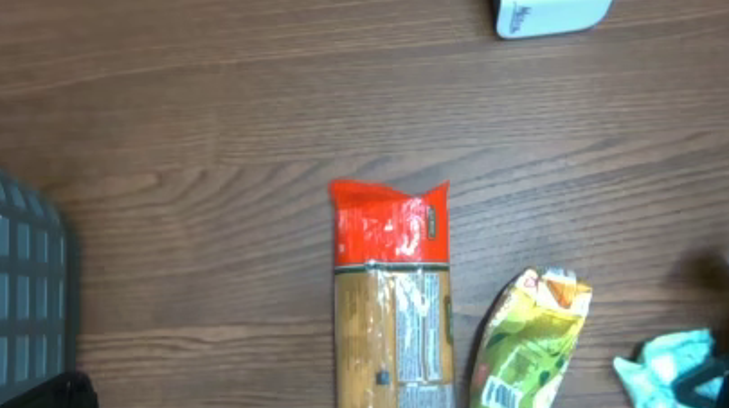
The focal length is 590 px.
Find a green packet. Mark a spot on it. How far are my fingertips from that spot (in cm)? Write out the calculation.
Where the fingertips would meet: at (388, 406), depth ≈ 9.5 cm
Green packet: at (533, 326), depth ≈ 40.3 cm
Forward = object depth − fingertip depth = 40.3 − 9.5 = 30.8 cm
Right of the fingertips ≈ 9.7 cm
Down from the fingertips ≈ 5.4 cm
Total distance = √(forward² + right² + down²) = √(30.8² + 9.7² + 5.4²) = 32.7 cm
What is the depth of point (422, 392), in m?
0.40
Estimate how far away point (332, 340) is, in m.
0.44
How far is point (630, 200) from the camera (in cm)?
45.8
